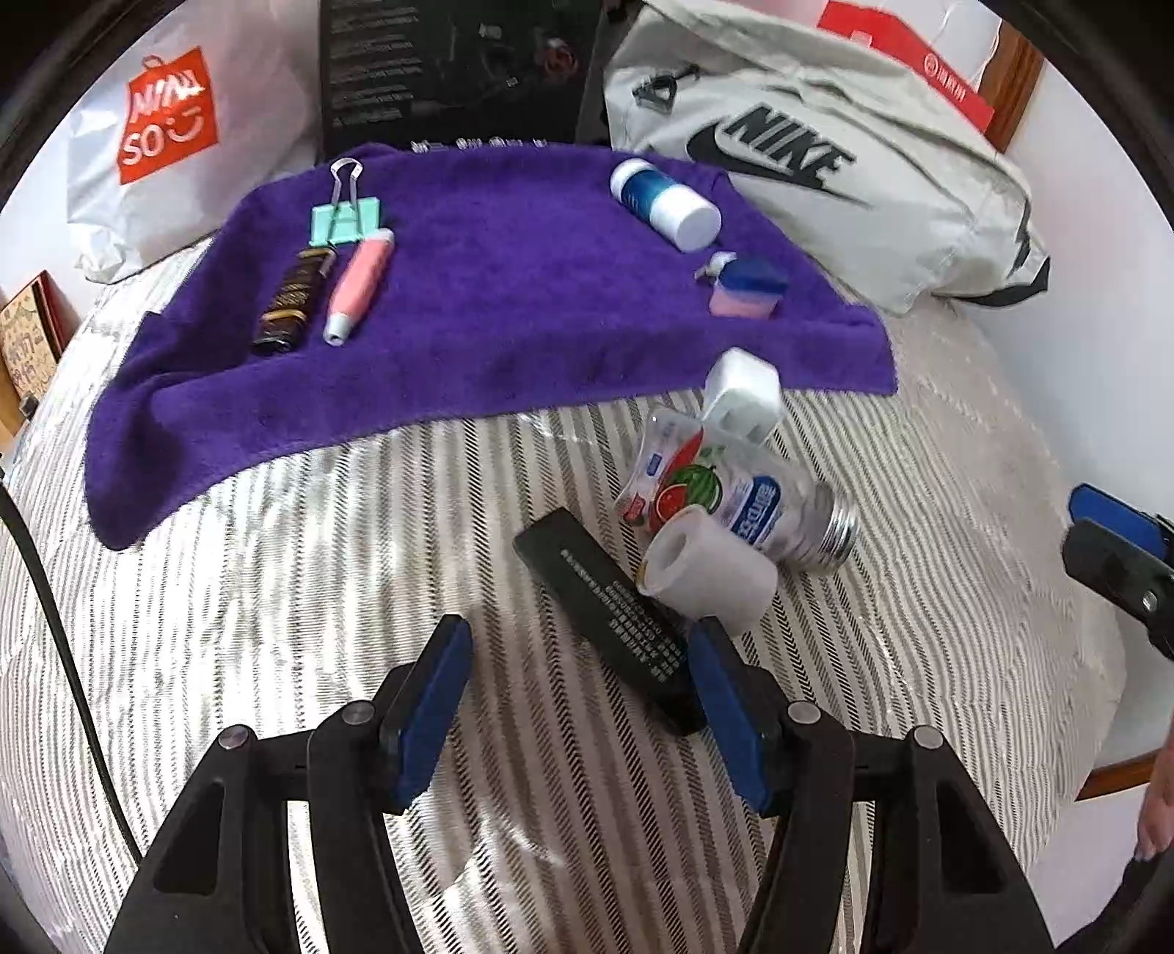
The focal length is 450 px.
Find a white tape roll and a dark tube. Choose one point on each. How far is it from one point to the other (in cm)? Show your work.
White tape roll: pixel (708, 569), depth ≈ 11.2 cm
Dark tube: pixel (290, 301), depth ≈ 16.0 cm
Difference in the image plane ≈ 20.0 cm
Depth difference = 16.0 - 11.2 = 4.8 cm
Straight-line distance = √(difference in the image plane² + depth difference²) = √(20.0² + 4.8²) = 20.6 cm
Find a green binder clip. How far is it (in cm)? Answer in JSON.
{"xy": [344, 215], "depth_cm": 19.0}
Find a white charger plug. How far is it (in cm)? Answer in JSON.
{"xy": [742, 393], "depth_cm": 15.5}
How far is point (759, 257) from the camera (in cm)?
23.1
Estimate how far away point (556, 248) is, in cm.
21.6
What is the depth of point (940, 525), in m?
0.177
